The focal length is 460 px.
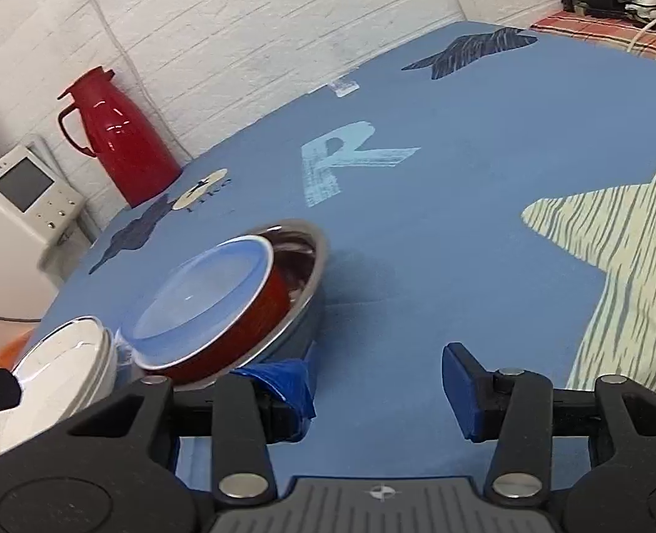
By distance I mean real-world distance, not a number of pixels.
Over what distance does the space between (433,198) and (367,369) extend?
0.498 feet

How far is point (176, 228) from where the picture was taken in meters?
0.62

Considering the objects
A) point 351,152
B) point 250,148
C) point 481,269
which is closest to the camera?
point 481,269

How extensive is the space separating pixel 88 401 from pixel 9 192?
746mm

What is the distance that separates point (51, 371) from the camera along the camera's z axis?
393 mm

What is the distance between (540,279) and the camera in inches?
8.60

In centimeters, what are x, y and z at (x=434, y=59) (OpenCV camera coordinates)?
(16.0, -32.0, 65.9)

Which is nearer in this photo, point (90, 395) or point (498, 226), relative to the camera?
point (498, 226)

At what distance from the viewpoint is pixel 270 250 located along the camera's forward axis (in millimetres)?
267

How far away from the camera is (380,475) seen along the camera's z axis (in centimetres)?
18.4

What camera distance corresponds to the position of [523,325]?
0.671 feet

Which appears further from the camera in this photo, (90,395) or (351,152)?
(351,152)

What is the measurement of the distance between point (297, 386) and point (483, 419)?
4.3 centimetres

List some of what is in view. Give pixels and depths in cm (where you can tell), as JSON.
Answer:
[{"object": "red bowl", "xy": [235, 328], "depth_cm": 23.2}, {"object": "steel bowl", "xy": [294, 279]}]

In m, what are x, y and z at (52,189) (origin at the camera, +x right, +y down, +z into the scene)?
(-0.628, -0.161, 0.916)

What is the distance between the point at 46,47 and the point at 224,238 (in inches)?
30.59

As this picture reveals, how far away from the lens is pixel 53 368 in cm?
39.5

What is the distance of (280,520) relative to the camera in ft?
0.17
